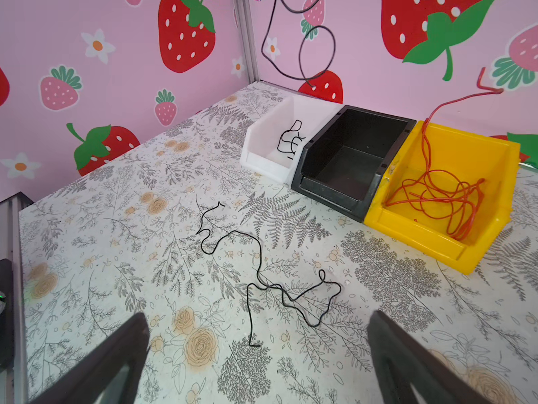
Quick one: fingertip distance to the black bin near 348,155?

41.5 cm

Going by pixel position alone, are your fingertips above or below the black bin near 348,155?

below

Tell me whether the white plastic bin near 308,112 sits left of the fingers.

no

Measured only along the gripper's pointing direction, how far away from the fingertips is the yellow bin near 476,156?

25.0 cm

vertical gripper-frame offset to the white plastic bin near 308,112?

up 2.0 cm

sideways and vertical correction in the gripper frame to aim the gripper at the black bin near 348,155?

right 18.2 cm, down 4.5 cm

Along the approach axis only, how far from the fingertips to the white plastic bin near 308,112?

43.6 cm

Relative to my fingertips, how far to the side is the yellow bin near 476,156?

right 31.7 cm

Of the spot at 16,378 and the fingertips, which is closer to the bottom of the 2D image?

the spot at 16,378

